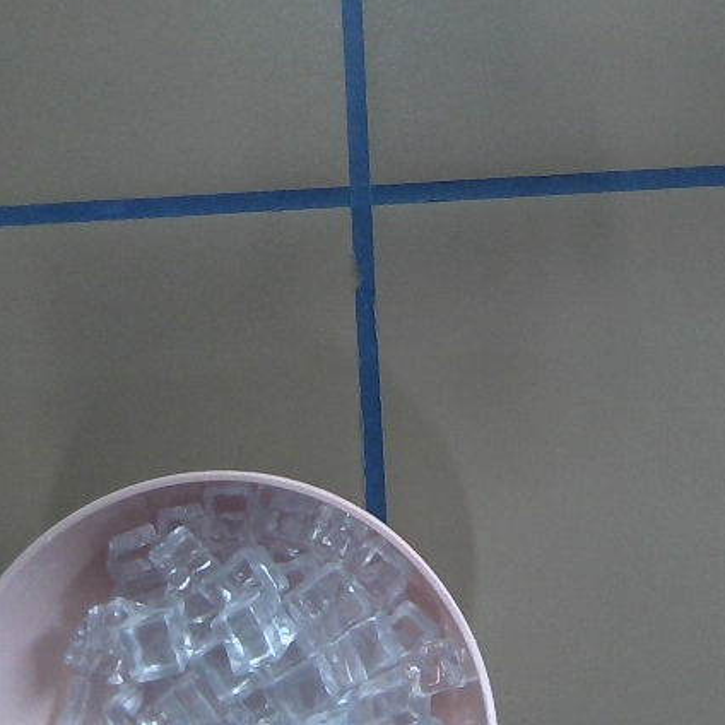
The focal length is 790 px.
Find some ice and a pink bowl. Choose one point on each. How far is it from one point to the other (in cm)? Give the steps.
Ice: at (156, 640), depth ≈ 31.7 cm
Pink bowl: at (7, 677), depth ≈ 31.5 cm
Offset in the image plane ≈ 6.1 cm
Depth offset = 31.7 - 31.5 = 0.2 cm
Straight-line distance = √(offset in the image plane² + depth offset²) = √(6.1² + 0.2²) = 6.1 cm
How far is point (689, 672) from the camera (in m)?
0.38
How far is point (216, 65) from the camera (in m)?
0.39
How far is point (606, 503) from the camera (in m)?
0.39
